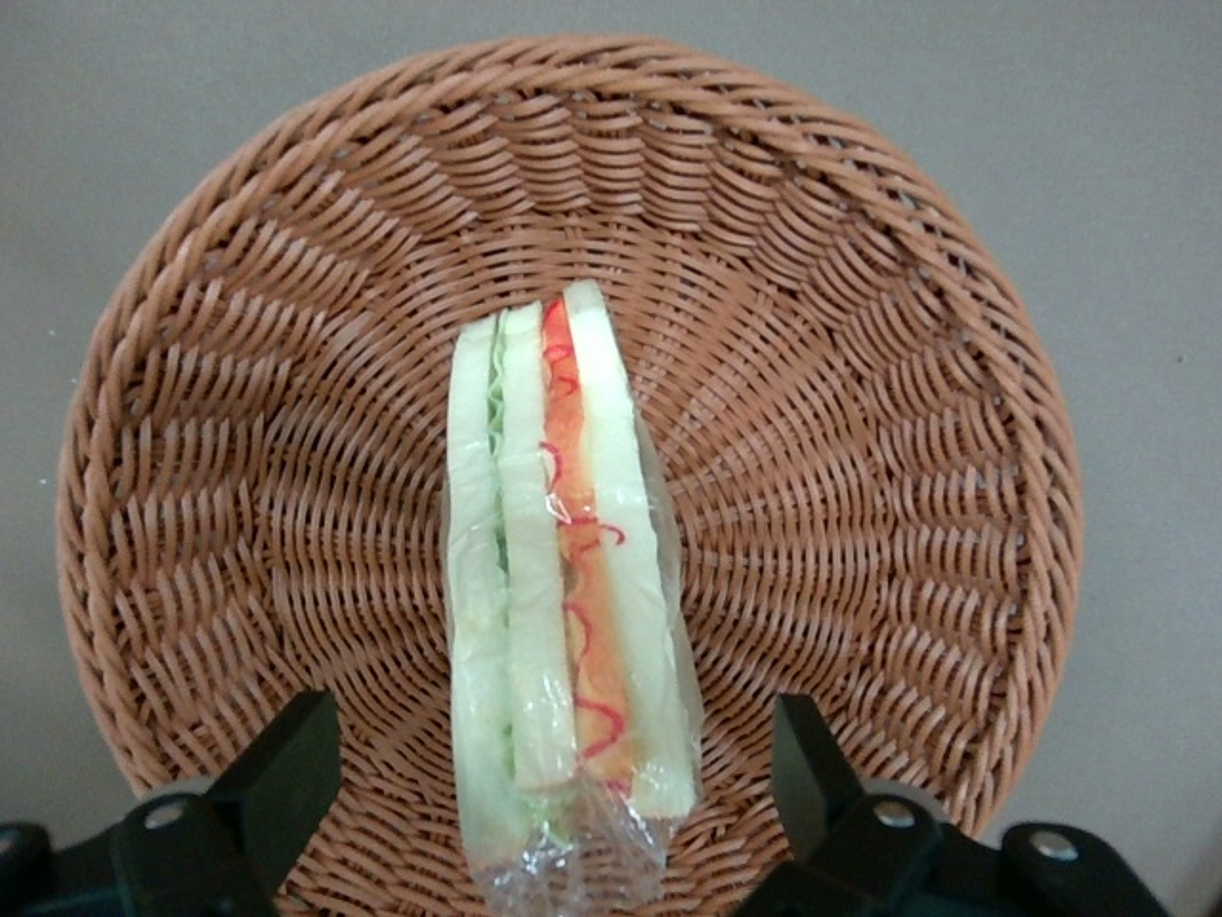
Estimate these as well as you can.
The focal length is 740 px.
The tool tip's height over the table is 4 inches.
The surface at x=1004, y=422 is 2 inches above the table.
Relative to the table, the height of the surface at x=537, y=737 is 5 inches.
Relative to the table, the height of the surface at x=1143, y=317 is 0 inches.
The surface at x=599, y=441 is 3 inches above the table.
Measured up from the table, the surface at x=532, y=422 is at 3 inches.
